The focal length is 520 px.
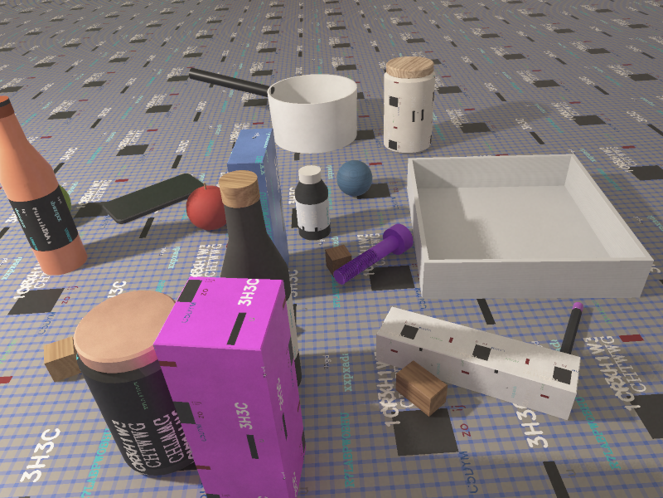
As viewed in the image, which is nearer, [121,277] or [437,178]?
[121,277]

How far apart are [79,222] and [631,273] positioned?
30.39 inches

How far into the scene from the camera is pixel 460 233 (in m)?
0.729

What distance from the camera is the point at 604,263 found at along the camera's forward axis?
1.910ft

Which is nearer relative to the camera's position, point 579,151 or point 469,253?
point 469,253

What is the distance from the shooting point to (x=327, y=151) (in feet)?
3.199

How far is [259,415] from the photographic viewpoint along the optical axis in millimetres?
342

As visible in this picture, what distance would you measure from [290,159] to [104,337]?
24.29 inches

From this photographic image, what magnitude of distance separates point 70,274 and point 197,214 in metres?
0.186

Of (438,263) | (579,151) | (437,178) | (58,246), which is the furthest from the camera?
(579,151)

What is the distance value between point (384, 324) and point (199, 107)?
861 mm

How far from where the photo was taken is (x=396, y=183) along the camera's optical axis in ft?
2.832

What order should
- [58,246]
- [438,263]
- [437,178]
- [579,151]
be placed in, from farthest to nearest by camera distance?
[579,151], [437,178], [58,246], [438,263]

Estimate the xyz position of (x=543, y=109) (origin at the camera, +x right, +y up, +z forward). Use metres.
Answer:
(0.442, 0.289, 1.085)

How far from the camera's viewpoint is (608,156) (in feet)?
2.954

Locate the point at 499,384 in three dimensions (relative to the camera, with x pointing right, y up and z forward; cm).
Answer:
(15.9, -12.8, 49.2)

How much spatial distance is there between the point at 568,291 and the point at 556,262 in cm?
4.8

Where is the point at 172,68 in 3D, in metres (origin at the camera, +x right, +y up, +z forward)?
(-0.450, 0.511, 1.475)

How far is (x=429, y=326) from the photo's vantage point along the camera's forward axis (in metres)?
0.532

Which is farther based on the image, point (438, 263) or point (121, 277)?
point (121, 277)

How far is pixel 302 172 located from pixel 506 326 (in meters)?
0.324

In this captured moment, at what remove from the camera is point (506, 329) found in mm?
578

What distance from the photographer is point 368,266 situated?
0.658m
